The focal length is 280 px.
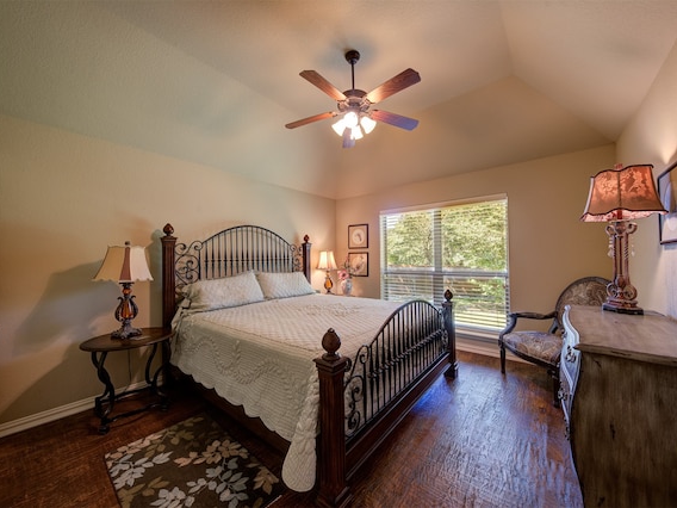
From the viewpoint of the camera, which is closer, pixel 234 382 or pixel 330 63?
pixel 234 382

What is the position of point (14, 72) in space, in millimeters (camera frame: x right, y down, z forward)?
(-2366, -1328, 2004)

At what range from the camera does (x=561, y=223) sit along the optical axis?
3.19 m

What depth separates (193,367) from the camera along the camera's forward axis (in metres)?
2.39

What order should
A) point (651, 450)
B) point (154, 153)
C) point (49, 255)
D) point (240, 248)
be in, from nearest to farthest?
point (651, 450)
point (49, 255)
point (154, 153)
point (240, 248)

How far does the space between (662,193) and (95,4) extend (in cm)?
397

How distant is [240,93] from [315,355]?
8.87 feet

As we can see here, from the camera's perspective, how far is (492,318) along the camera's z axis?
12.1 feet

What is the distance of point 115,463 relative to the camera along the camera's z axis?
1.79 metres

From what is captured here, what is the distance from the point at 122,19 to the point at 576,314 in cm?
371

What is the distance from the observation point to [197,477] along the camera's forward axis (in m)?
1.68

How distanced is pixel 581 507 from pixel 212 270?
3655 millimetres

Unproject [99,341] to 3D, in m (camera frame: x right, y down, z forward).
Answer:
(-1.94, 0.71, 2.23)

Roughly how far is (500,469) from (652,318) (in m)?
1.26

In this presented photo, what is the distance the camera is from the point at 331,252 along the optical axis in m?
4.94

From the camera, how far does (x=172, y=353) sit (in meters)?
2.69

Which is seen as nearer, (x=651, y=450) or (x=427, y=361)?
(x=651, y=450)

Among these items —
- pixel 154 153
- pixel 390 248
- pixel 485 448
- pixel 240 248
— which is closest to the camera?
pixel 485 448

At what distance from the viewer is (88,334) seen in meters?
2.47

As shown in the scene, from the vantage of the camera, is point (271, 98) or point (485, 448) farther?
point (271, 98)

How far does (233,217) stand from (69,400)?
92.4 inches

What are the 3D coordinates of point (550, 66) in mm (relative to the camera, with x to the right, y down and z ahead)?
(1710, -1520, 2265)

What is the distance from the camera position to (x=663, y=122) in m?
1.78
